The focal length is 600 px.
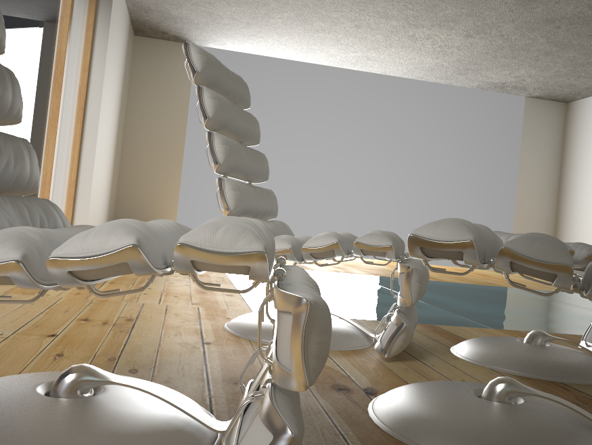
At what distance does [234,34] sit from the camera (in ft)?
22.4

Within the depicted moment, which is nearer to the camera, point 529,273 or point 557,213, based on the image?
point 529,273

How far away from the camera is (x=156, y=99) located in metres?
7.34

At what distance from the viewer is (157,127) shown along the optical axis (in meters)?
7.35

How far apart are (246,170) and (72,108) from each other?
3.06 m

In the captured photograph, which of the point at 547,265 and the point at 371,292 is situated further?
the point at 371,292

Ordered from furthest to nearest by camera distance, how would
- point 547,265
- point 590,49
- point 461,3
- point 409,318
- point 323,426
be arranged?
point 590,49 > point 461,3 > point 409,318 > point 323,426 > point 547,265

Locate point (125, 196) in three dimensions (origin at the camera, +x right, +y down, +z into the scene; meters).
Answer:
(-2.07, -0.32, 7.30)

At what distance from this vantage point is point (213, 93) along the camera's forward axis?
2.02m

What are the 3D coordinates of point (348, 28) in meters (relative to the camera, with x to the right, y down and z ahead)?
(0.55, -2.02, 6.17)

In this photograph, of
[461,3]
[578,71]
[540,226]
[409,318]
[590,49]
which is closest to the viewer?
[409,318]

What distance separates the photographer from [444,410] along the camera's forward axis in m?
1.22

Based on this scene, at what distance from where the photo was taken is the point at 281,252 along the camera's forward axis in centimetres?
192

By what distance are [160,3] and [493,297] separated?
14.0 feet

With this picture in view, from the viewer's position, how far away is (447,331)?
255 cm

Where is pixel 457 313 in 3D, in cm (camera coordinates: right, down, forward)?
(85, 48, 319)

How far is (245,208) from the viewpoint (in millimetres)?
2058

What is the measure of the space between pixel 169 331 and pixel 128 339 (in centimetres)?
19

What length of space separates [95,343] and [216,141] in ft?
2.41

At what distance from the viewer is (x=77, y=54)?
4.71 m

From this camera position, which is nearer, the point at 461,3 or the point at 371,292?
the point at 371,292

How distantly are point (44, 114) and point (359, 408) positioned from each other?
3.28 metres

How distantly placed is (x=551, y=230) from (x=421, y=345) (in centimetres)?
698
